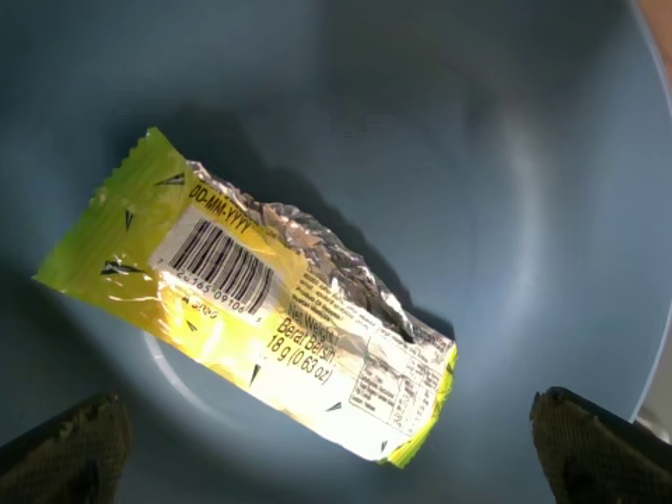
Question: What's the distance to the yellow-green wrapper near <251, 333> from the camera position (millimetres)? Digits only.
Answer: 116

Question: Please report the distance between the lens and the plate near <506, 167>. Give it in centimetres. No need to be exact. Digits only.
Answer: 15

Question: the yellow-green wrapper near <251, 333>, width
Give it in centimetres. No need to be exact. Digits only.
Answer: 5

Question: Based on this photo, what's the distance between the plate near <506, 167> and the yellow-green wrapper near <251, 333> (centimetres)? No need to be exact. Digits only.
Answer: 10

